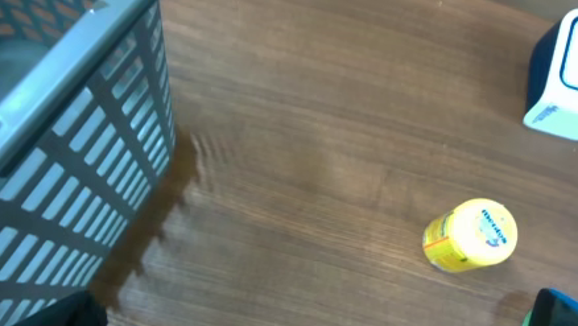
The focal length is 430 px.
please estimate depth for the spot at pixel (388,64)
Give it in centimetres.

51.6cm

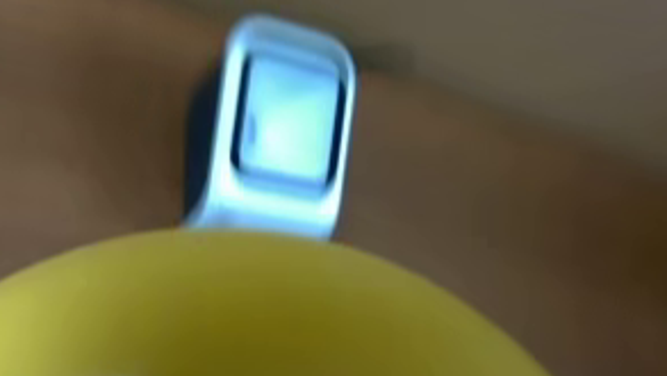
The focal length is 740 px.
please estimate depth for the spot at pixel (597,12)
Give it in centimetres.

58.4cm

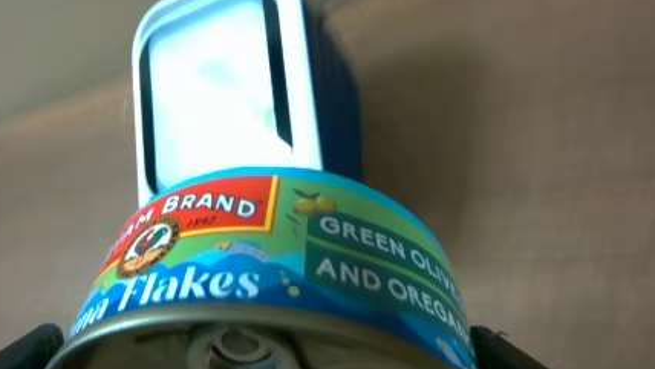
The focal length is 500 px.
please estimate depth for the spot at pixel (455,2)
Give it in centimetres.

25.7cm

